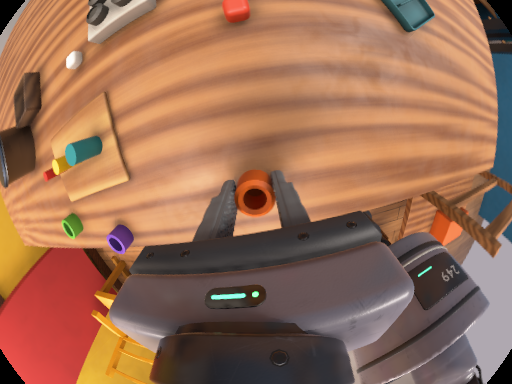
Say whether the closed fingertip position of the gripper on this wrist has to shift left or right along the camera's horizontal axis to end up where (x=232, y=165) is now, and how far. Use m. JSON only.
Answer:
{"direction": "left", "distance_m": 0.025}

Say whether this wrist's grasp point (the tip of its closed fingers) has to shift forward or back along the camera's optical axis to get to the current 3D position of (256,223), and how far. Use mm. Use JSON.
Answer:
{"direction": "forward", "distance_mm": 46}

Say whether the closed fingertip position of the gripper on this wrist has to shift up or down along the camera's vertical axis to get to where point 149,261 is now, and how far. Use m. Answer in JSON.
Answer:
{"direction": "down", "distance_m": 0.038}

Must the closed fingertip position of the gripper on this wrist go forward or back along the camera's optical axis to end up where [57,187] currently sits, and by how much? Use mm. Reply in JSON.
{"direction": "forward", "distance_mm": 26}

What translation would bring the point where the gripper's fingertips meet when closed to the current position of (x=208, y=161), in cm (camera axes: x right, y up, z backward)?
(-5.2, 2.8, -1.2)

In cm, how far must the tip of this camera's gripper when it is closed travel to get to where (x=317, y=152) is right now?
8.1

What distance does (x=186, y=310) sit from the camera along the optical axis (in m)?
0.04

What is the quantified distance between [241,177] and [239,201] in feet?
0.09

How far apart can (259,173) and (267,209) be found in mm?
35

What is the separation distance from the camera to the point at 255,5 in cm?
12.1

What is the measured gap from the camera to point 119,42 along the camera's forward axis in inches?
4.98

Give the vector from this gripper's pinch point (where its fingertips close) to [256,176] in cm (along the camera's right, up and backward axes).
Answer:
(0.2, 0.8, 2.2)

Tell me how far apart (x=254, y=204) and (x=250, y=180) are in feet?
0.10

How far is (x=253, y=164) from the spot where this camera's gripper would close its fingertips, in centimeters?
2.8

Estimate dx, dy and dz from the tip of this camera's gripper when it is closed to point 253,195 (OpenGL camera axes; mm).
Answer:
(-1, -10, -8)

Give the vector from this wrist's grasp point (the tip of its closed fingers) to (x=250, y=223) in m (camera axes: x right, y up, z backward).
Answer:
(-0.006, -0.047, -0.046)

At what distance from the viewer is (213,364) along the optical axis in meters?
0.02

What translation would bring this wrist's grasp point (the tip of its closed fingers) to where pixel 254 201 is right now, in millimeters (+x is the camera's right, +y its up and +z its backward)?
(0, -16, 2)

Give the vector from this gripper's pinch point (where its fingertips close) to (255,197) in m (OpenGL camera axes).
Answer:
(0.001, -0.012, -0.006)

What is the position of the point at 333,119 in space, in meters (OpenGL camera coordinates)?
(0.086, 0.080, -0.176)
